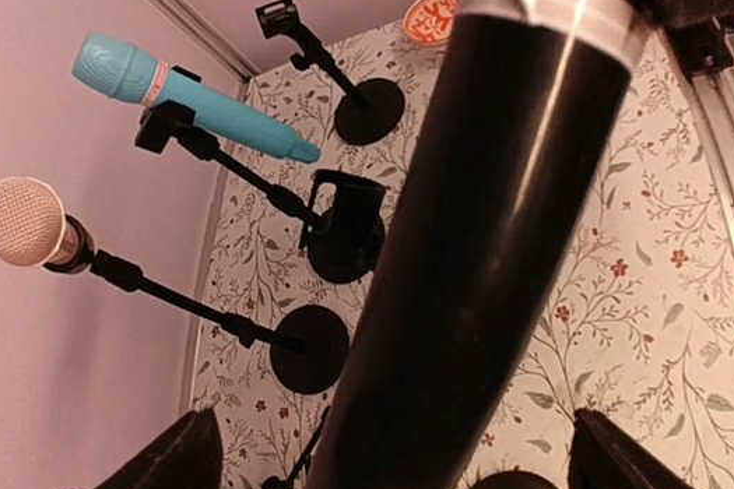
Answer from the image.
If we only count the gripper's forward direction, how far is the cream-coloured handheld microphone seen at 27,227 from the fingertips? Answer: 4.0 inches
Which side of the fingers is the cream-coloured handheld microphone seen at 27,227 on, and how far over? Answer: left: 7.1 inches
